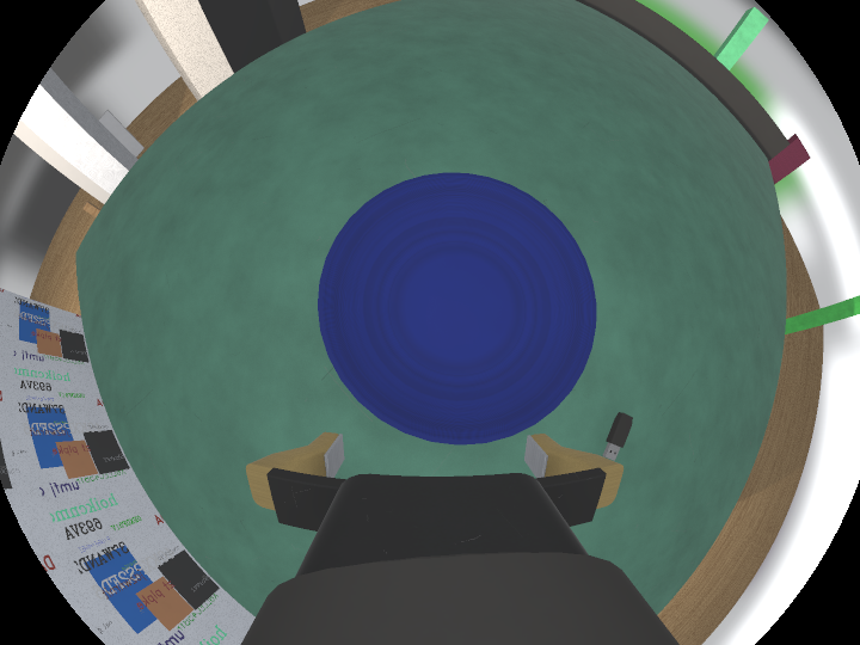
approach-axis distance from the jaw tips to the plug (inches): 2.0
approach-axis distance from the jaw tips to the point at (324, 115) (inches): 5.0
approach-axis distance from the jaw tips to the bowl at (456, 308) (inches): 3.0
